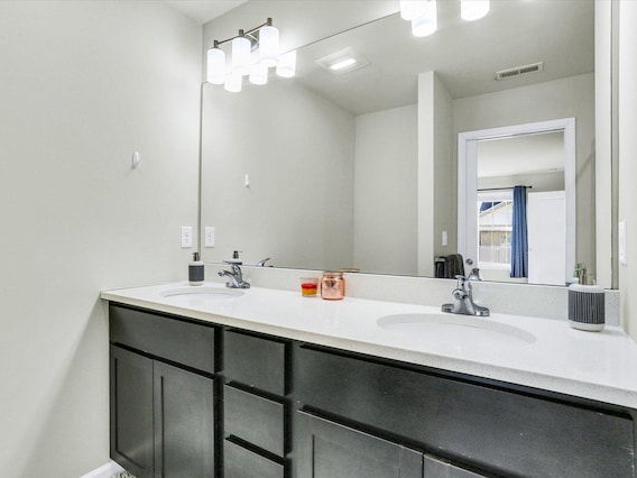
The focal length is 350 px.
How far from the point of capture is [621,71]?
1.09m

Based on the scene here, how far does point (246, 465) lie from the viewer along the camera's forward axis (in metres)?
1.12

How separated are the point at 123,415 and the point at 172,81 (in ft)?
5.82

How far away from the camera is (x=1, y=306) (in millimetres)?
1325

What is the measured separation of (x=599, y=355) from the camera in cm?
82

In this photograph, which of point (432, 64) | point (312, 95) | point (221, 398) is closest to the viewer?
point (221, 398)

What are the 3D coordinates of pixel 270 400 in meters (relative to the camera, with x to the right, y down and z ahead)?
(-0.15, 0.49, 1.07)

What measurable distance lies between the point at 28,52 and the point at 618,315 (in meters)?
2.35

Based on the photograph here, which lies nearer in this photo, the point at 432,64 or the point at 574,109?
the point at 574,109

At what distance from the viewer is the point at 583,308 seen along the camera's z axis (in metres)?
1.03

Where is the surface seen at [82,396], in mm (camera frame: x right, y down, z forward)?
(-1095, 730, 1583)

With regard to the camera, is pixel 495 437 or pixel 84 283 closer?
pixel 495 437

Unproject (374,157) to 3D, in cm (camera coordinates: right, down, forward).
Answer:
(24, -36, 158)

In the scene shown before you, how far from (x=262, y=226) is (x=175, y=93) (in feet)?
3.06

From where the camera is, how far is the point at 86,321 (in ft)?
5.26

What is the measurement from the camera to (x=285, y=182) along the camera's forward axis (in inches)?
74.3

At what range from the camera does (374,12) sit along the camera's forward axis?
1.59 m

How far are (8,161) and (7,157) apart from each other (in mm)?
13

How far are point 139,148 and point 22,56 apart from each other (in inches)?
22.5

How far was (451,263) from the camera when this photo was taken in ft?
4.57

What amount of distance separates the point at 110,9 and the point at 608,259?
2.34m

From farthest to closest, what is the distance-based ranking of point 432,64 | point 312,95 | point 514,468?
1. point 312,95
2. point 432,64
3. point 514,468

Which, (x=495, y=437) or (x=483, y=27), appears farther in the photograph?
(x=483, y=27)
